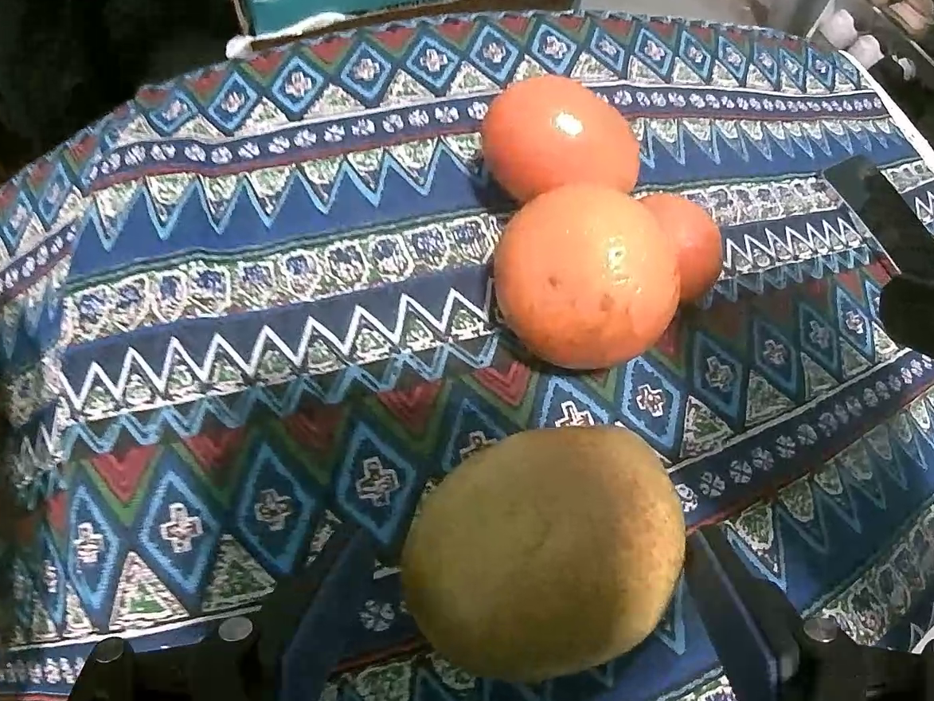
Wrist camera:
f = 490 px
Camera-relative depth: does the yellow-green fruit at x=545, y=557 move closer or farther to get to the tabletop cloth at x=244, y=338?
Farther
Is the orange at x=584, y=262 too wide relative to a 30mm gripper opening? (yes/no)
Yes
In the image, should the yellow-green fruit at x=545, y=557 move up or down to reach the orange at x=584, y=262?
Up
